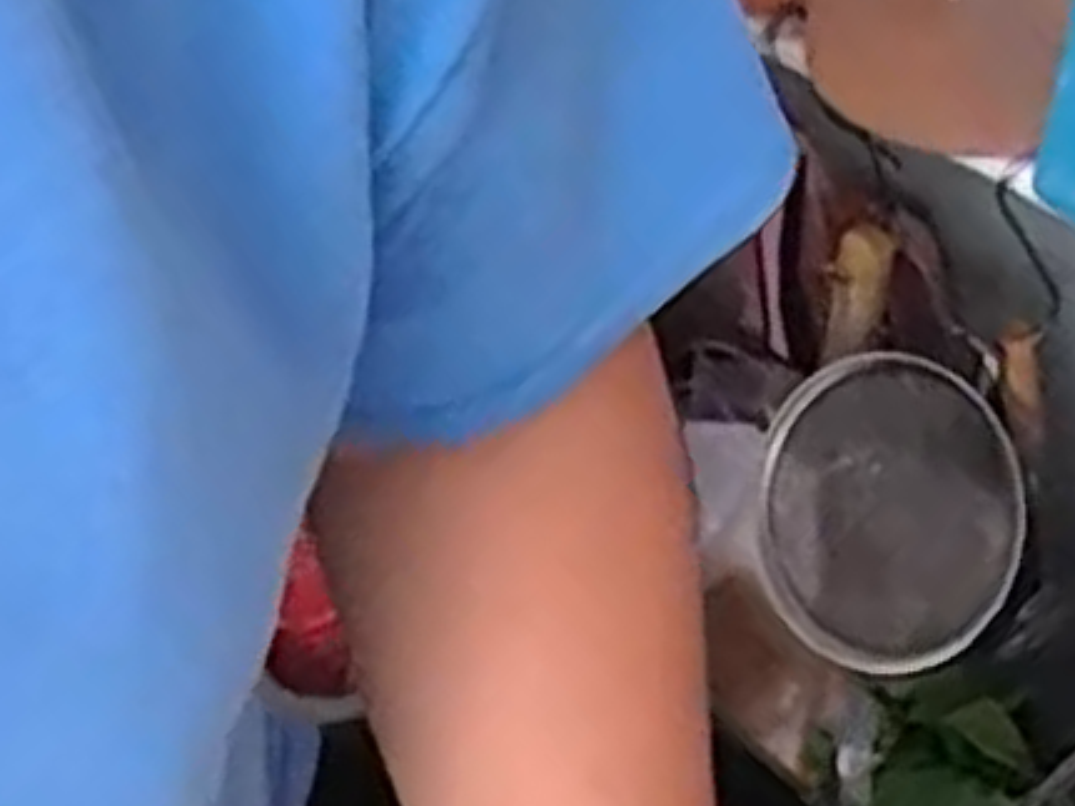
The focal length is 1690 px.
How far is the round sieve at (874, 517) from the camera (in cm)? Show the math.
Edge pixels: (890, 351), (890, 680)
True size ≈ 16.7 cm
Size in the image = 680 − 351 = 329 px
Depth = focal length × true size / size in the image = 1690 × 16.7 / 329 = 85.8 cm
